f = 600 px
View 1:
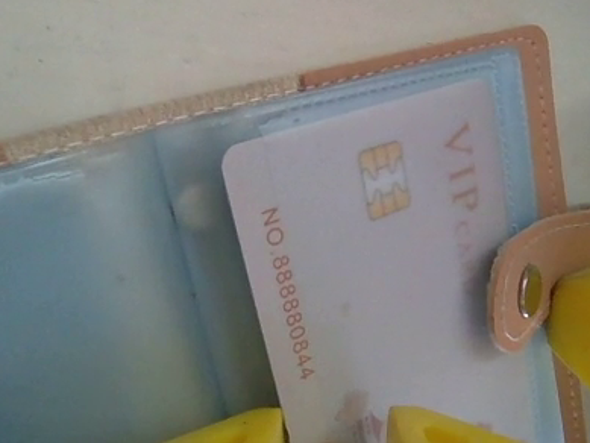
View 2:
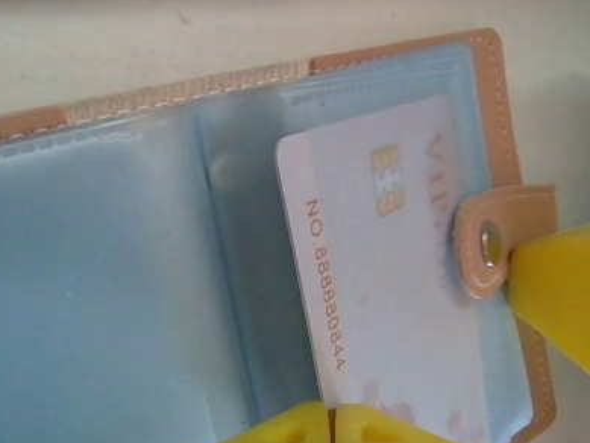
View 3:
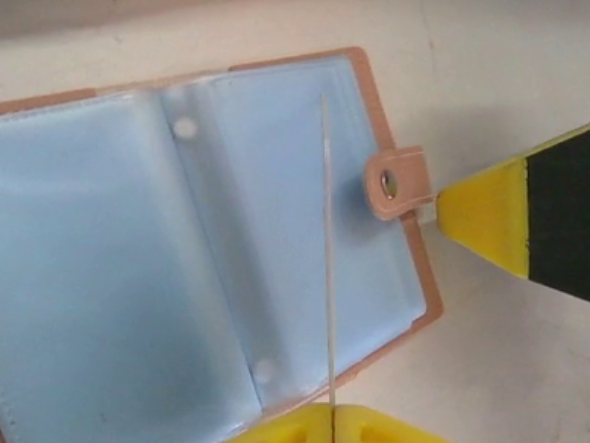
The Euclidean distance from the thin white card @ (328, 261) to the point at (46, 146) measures 0.088 metres.
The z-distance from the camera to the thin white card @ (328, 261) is 0.190 metres.
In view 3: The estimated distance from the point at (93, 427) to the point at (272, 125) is 0.097 metres.
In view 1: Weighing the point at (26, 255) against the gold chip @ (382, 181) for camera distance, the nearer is the point at (26, 255).
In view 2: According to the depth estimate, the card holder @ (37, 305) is 0.086 metres from the camera.
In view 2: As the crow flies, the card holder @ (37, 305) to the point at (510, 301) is 0.101 metres.
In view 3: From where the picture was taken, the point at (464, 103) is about 0.251 metres away.
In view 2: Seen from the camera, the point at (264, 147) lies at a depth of 0.107 metres.
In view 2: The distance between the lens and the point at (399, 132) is 0.117 metres.
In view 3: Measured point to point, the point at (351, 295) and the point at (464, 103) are 0.109 metres apart.
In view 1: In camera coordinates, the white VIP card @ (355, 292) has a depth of 0.098 metres.
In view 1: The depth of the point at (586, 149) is 0.135 metres.
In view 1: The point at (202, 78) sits 0.088 metres from the camera.
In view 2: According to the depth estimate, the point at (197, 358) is 0.099 metres from the camera.
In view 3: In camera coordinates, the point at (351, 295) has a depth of 0.194 metres.
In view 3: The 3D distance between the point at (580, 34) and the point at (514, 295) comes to 0.161 metres.
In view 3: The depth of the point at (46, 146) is 0.146 metres.
